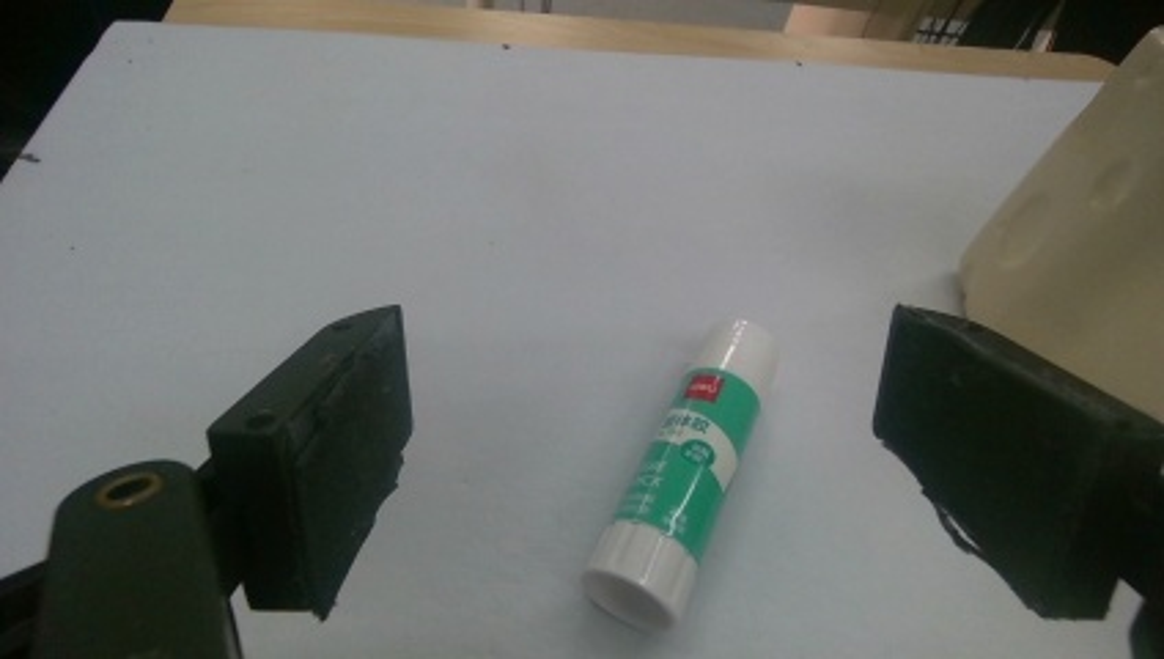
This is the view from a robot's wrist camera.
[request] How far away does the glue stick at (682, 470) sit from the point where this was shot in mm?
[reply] 154 millimetres.
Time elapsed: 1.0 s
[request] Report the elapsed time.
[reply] The elapsed time is 1.0 s.
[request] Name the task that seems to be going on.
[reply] Picking up a glue stick
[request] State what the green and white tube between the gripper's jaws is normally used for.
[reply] It is normally used for sticking paper together.
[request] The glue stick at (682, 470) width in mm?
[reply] 24 millimetres.
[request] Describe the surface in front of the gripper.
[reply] A white tabletop
